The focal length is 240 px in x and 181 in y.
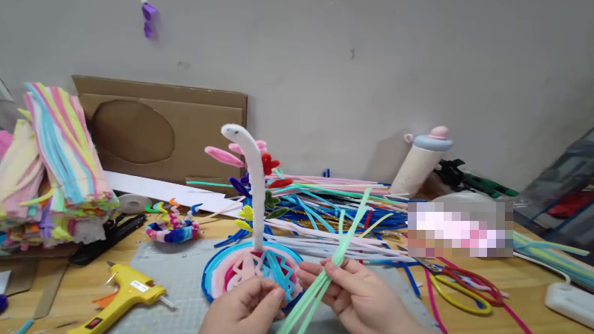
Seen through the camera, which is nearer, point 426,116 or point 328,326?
point 328,326

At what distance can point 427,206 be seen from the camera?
50.8cm

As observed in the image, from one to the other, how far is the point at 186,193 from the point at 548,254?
2.387 ft

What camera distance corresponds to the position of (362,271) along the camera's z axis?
0.260m

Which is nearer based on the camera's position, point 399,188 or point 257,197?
point 257,197

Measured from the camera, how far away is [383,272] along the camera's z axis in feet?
1.211

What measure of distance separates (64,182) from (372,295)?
46.1 centimetres

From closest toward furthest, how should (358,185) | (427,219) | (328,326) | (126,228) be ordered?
(328,326), (126,228), (427,219), (358,185)

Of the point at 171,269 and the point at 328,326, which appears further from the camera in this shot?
the point at 171,269

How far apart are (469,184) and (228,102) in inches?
23.36

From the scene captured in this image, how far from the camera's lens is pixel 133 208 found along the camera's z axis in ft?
1.559

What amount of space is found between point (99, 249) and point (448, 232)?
0.658 meters

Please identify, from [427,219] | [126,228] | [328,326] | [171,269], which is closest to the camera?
[328,326]

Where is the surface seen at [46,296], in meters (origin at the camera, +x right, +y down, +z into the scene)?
(-0.353, 0.238, 0.276)

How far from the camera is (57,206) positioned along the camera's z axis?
0.321 meters

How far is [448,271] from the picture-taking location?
382 millimetres

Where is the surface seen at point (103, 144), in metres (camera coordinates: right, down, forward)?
(-0.397, -0.057, 0.492)

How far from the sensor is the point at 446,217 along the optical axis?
1.581ft

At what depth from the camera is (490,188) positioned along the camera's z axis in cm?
55.3

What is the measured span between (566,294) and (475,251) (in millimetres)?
132

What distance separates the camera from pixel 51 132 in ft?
1.272

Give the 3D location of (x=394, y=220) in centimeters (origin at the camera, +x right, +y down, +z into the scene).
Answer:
(21.4, 15.5, 50.8)

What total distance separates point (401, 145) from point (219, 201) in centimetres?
49.1
